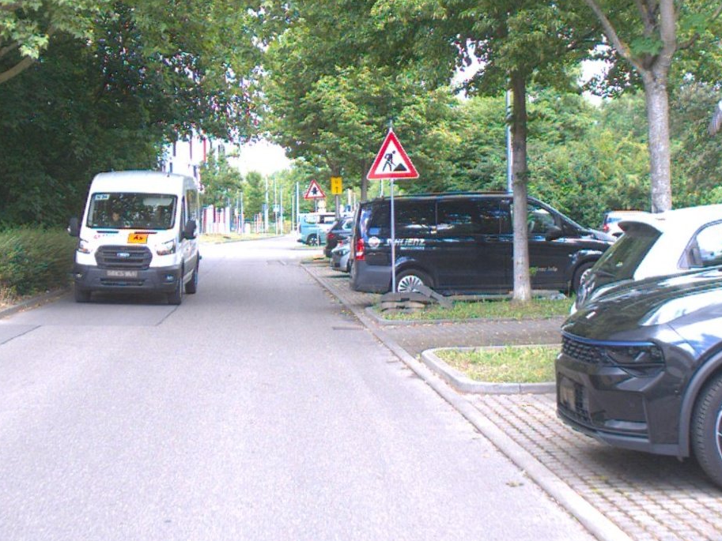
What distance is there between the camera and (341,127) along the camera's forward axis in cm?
4567

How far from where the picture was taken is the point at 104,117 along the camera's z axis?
117ft

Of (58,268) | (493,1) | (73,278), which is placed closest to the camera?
(493,1)

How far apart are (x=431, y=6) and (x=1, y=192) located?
72.2 ft

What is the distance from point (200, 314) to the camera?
69.0ft

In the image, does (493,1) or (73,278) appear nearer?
(493,1)

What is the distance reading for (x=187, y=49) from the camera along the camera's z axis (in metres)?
32.3

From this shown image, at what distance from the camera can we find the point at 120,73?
114 feet

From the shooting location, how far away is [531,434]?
9.20 m

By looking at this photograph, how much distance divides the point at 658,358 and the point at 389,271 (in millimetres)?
15332

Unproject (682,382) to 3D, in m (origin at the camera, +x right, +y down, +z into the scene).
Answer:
(1.73, 0.57, 6.99)

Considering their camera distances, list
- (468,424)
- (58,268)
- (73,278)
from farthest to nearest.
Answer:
1. (73,278)
2. (58,268)
3. (468,424)

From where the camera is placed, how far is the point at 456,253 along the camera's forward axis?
22.5 meters

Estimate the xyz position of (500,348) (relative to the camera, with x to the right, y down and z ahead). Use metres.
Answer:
(1.56, 0.84, 14.49)

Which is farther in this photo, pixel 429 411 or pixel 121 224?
pixel 121 224

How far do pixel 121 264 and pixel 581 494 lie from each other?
57.2 ft

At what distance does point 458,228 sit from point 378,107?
25.2 m

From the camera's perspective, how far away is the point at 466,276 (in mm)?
22517

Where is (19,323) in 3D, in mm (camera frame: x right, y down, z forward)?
(-5130, 765, 18981)

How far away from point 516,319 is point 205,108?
1888 cm

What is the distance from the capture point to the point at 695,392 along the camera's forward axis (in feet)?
22.9

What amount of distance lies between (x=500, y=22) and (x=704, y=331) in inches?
487

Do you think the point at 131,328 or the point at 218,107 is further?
the point at 218,107
